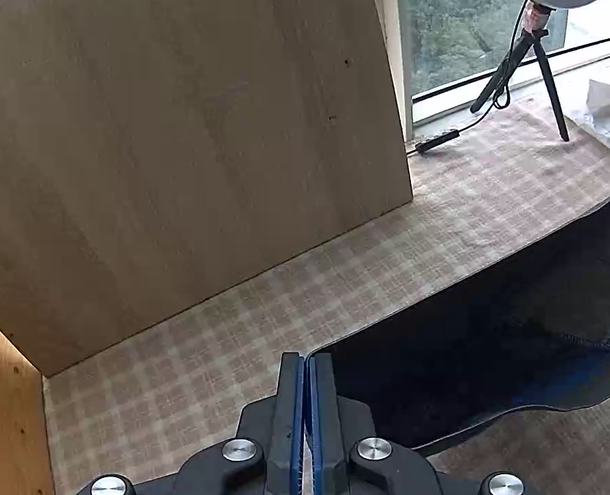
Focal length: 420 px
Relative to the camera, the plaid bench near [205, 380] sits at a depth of 18.0 inches.
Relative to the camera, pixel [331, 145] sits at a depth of 19.4 inches.
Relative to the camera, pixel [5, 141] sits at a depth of 13.4 inches.
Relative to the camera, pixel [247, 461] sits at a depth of 3.0 inches.
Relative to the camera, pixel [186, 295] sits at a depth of 20.7 inches.
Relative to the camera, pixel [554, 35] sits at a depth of 27.5 inches.
